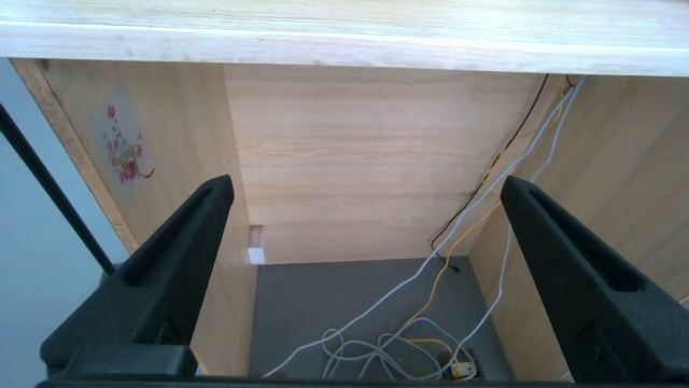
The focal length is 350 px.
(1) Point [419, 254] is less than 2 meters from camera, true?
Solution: yes
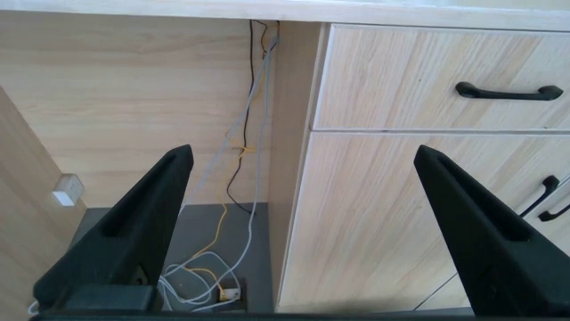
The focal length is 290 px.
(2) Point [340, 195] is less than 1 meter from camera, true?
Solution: yes
